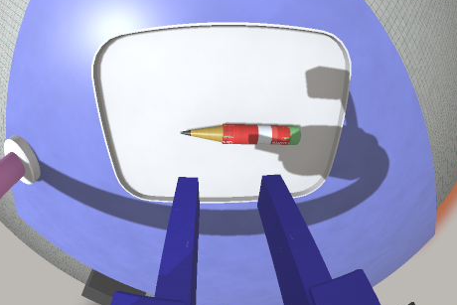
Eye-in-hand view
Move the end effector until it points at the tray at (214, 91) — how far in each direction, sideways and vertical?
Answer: left by 0.6 centimetres; up by 3.3 centimetres
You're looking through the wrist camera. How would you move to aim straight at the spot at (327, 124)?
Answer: right by 11.9 centimetres; up by 0.2 centimetres
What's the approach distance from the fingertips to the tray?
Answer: 9.8 centimetres
